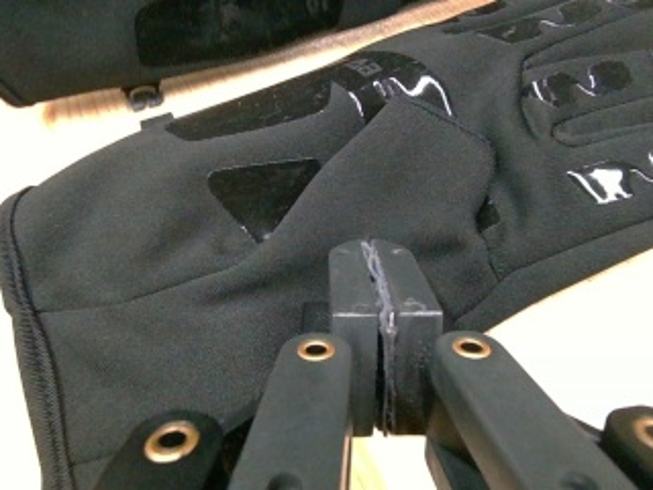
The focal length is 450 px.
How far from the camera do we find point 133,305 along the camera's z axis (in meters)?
0.115

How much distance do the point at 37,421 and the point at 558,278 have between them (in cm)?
13.5

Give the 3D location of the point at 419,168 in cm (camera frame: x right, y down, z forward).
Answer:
(2.8, -2.3, 13.4)

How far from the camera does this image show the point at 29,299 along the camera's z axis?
11.3 centimetres

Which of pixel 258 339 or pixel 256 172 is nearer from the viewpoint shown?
pixel 258 339

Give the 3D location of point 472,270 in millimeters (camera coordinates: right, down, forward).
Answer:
(41, 7, 123)

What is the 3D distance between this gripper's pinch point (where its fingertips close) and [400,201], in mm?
29

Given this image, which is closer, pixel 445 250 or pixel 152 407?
pixel 152 407

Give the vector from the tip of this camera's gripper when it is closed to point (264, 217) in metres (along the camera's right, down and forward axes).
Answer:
(-0.028, -0.015, 0.018)

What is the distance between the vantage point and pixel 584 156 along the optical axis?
0.137m

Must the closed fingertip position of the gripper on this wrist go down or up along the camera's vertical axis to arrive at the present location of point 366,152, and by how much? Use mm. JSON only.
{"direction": "up", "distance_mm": 34}

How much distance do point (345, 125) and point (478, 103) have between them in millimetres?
45

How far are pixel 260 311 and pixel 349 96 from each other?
2.93 inches

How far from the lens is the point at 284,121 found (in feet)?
0.457

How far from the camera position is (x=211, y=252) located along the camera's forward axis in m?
0.124

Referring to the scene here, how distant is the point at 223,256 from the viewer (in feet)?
0.404

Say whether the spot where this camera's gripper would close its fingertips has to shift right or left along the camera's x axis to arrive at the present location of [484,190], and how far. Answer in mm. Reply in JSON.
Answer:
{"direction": "right", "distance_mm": 38}

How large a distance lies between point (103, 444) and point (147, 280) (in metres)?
0.040

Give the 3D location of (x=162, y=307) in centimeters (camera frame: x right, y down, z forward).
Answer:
(-4.2, 1.6, 11.5)

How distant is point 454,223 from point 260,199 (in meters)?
0.057

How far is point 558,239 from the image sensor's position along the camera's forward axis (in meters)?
0.125

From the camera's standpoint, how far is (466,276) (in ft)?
0.403

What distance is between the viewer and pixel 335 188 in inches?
5.03

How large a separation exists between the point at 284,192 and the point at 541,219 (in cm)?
7.5
